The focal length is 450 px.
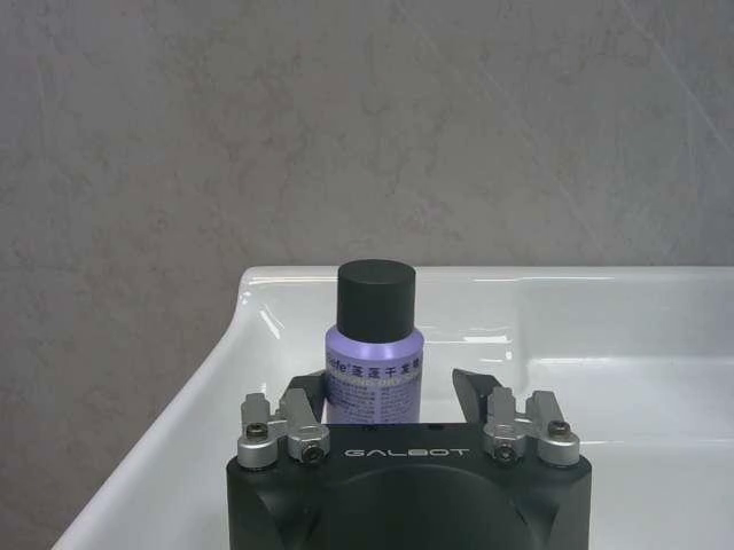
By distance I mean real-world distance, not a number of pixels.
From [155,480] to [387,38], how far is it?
11.87 inches

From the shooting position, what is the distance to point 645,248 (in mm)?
355

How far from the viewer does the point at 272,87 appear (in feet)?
1.081

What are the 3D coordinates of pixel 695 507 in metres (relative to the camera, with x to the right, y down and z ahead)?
(0.189, 0.132, 0.265)

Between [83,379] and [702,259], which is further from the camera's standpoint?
[83,379]

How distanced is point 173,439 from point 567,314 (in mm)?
281

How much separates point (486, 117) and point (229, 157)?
0.640ft

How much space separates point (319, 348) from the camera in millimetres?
333

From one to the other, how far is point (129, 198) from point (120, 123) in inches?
2.29

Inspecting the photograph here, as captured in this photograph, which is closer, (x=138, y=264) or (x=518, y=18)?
(x=518, y=18)

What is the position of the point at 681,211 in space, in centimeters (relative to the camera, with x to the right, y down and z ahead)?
(23.6, -5.4, 34.5)

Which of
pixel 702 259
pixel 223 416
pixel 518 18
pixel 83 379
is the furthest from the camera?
pixel 83 379

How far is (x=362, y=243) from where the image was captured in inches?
14.40

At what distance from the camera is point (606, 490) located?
0.266 metres

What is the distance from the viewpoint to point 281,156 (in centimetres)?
34.6

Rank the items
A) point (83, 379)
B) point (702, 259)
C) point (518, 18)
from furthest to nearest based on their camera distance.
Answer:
point (83, 379) > point (702, 259) > point (518, 18)

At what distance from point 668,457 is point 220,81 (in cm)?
38.7

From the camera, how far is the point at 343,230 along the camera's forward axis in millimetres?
363

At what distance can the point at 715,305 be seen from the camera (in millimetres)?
343

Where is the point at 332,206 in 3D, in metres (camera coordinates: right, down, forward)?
(-0.032, -0.059, 0.357)

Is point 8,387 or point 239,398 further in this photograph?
point 8,387

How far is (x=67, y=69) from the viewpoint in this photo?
1.099ft

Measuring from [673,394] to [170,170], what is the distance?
406 millimetres
